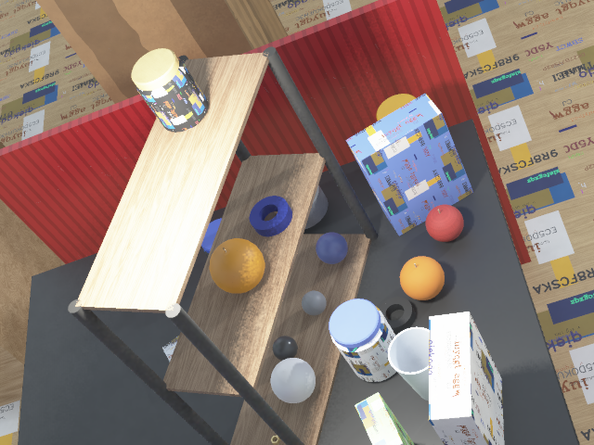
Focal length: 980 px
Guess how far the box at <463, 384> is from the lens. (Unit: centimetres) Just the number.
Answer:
130
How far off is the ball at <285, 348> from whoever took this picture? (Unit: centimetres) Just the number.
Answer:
164
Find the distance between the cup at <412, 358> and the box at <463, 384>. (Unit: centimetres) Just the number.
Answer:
23
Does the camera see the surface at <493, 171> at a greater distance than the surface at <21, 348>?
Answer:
no
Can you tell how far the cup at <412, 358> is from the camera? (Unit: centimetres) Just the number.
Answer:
153
